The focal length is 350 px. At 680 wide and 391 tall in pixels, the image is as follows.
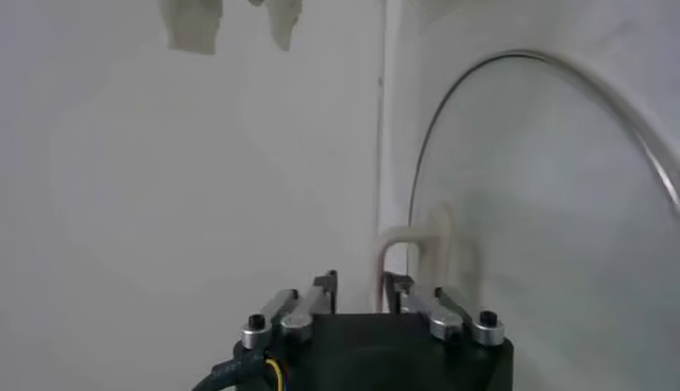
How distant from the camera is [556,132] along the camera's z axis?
0.16 metres

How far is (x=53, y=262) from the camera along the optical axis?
54.9 centimetres

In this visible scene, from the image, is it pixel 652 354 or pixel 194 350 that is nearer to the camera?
pixel 652 354

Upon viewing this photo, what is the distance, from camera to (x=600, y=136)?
0.14 m

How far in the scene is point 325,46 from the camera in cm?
52.8

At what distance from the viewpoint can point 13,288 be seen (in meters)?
0.55

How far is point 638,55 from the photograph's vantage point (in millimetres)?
121

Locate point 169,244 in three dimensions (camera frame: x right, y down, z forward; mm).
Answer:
(-278, 71, 569)

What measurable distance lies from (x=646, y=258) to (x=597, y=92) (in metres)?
0.07

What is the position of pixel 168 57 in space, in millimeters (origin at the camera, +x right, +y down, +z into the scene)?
(-250, -208, 506)

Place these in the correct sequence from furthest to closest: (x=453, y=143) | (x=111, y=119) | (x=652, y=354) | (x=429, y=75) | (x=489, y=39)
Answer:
(x=111, y=119) → (x=429, y=75) → (x=453, y=143) → (x=489, y=39) → (x=652, y=354)

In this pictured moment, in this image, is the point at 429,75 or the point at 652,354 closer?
the point at 652,354

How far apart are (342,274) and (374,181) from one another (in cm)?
17.3

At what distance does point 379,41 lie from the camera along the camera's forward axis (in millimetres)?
535

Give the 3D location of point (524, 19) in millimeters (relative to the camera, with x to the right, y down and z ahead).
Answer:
(97, -95, 183)

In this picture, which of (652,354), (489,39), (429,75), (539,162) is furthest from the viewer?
(429,75)

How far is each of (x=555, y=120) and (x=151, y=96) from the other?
1.742 feet

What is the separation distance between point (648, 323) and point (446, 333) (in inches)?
2.66

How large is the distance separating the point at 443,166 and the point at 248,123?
1.143ft

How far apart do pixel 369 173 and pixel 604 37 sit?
449 millimetres

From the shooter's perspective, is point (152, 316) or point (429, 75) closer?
point (429, 75)

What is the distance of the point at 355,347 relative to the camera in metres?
0.14

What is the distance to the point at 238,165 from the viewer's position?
55.3cm
